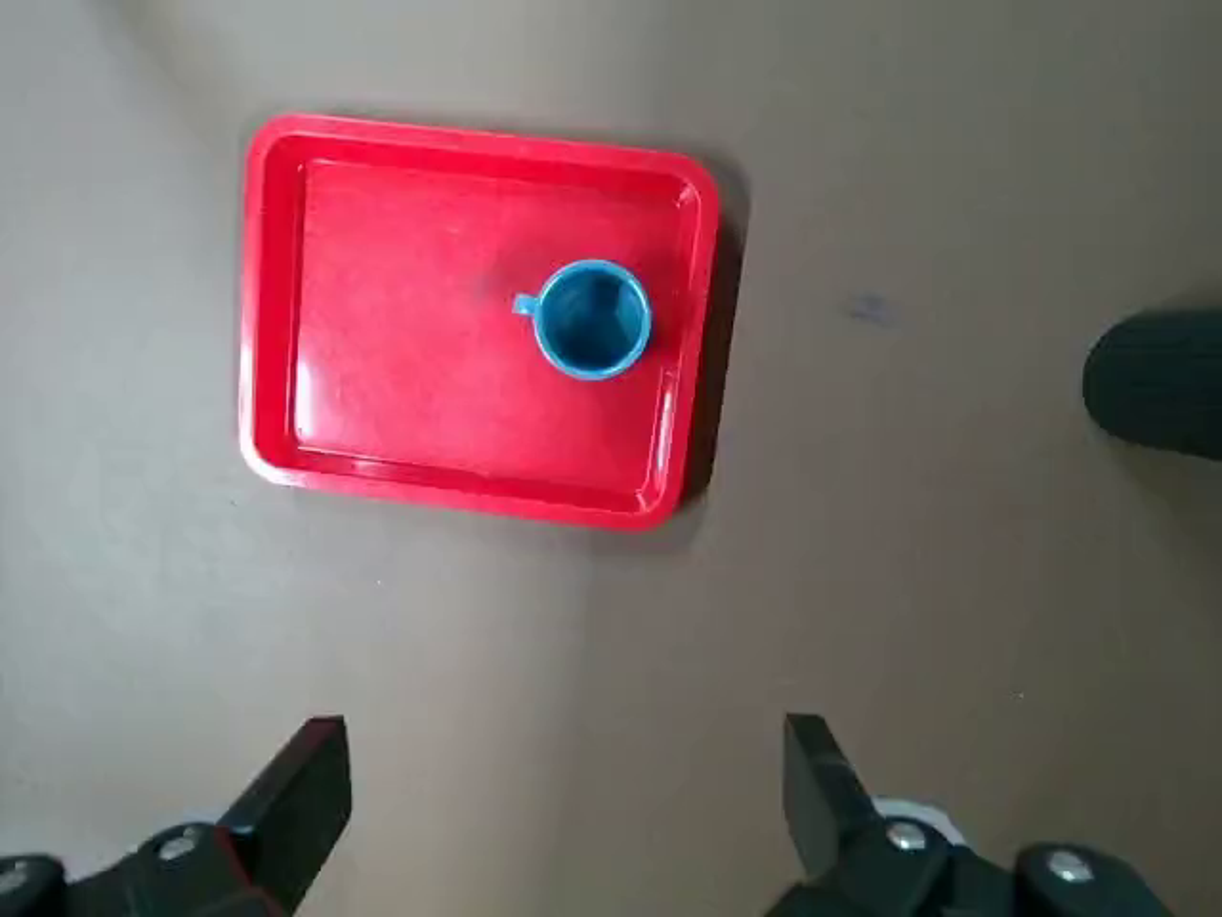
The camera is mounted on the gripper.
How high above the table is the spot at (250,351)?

Approximately 27 mm.

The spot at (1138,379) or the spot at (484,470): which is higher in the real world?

The spot at (1138,379).

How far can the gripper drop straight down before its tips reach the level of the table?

Approximately 412 mm.

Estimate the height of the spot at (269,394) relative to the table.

Approximately 15 mm.

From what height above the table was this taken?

Approximately 556 mm.

